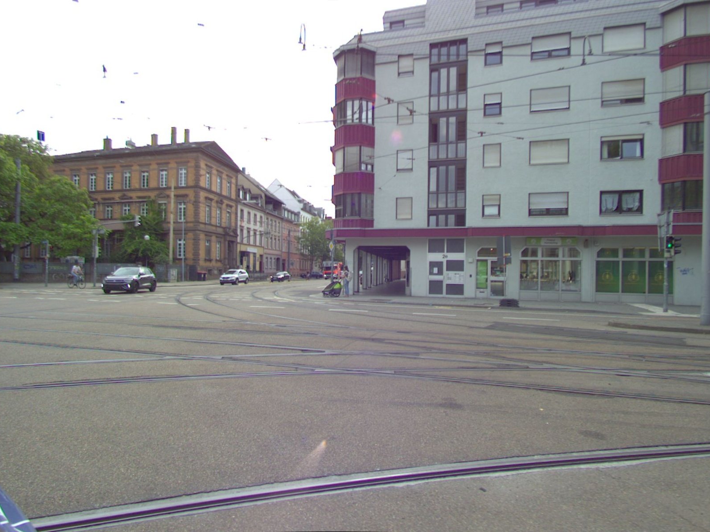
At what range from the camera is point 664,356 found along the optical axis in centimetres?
839

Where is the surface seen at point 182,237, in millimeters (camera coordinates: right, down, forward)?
(-20772, -3297, 52360)

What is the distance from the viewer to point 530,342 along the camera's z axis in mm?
9484

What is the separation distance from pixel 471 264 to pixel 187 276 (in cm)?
3472

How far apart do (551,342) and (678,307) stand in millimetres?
16434

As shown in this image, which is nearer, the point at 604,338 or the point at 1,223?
the point at 604,338

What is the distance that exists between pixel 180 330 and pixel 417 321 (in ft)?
21.3

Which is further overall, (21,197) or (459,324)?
(21,197)

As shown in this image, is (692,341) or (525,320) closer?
(692,341)

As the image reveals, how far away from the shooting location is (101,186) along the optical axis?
182ft

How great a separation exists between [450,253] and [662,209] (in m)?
10.5

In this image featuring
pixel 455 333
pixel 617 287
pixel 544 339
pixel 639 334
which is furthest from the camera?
pixel 617 287

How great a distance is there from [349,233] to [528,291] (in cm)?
1034

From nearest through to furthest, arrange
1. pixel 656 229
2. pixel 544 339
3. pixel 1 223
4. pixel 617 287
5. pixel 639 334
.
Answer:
pixel 544 339 < pixel 639 334 < pixel 656 229 < pixel 617 287 < pixel 1 223

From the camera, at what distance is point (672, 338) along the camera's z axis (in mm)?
10771

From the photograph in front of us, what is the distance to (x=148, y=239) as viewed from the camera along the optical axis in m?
48.6

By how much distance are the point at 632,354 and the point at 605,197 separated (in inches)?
709

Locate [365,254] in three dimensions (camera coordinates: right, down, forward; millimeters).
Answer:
(842, -893, 35184)

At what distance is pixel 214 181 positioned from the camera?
183ft

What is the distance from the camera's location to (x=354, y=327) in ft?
36.5

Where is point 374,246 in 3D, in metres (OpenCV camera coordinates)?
(1.15, -1.17, 26.98)

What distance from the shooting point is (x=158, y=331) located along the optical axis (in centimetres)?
971

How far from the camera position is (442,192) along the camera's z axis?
25733 mm
